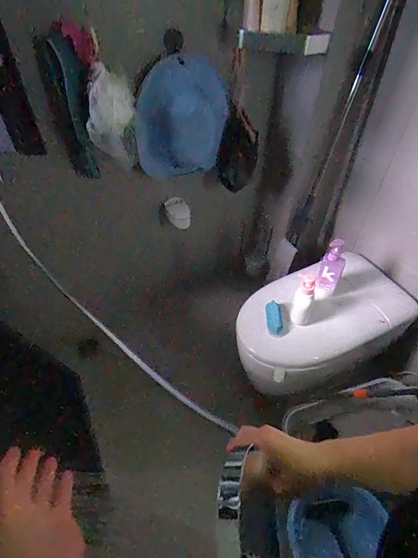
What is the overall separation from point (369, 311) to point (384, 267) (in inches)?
8.41

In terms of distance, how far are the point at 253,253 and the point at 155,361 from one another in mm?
644

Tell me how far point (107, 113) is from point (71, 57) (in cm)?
15.2

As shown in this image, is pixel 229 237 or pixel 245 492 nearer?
pixel 245 492

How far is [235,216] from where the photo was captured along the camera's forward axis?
4.223 ft

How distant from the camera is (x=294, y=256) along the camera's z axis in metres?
1.435

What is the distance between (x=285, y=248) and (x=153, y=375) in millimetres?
851

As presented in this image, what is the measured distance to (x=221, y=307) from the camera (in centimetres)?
146.1

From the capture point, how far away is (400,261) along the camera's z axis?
48.94 inches

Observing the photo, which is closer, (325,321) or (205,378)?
(325,321)

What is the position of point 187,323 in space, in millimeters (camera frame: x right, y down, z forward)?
(-97, 199, 1499)

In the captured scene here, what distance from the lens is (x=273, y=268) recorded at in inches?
60.37

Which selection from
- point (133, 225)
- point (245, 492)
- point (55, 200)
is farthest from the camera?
point (133, 225)

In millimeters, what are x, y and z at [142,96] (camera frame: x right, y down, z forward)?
(-204, -558, 1016)

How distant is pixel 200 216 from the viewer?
4.419ft

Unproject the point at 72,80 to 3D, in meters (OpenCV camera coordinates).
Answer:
(-0.364, -0.530, 0.888)

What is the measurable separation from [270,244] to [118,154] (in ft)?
2.274

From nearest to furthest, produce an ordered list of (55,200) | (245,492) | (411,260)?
(245,492) → (55,200) → (411,260)

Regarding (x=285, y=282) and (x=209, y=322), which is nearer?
(x=285, y=282)

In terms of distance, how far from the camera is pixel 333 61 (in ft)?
1.319

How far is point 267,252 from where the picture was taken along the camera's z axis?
1443 millimetres

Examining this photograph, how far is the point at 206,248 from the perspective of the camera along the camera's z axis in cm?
147.6

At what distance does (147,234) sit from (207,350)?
57.4 centimetres
